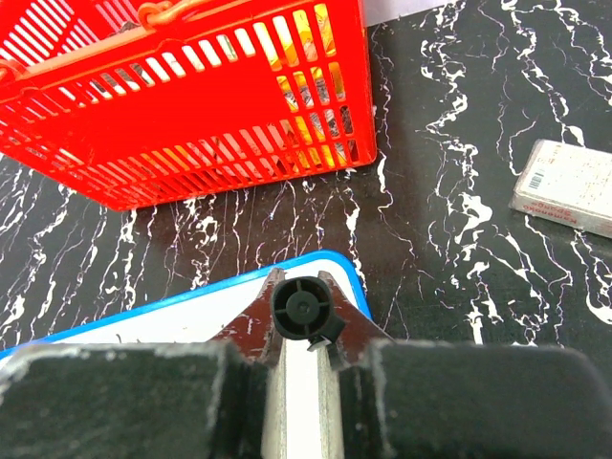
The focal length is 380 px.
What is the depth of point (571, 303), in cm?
30.5
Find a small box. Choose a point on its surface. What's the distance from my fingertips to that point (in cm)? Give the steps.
Where the fingertips would meet: pixel (305, 282), depth ≈ 14.9 cm
Small box: pixel (564, 185), depth ≈ 32.4 cm
Forward = object depth − fingertip depth = 32.4 − 14.9 = 17.5 cm
Right of the fingertips ≈ 22.4 cm
Down from the fingertips ≈ -6.1 cm
Distance = √(forward² + right² + down²) = √(17.5² + 22.4² + (-6.1)²) = 29.1 cm
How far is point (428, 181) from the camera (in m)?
0.40
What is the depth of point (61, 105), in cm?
33.9
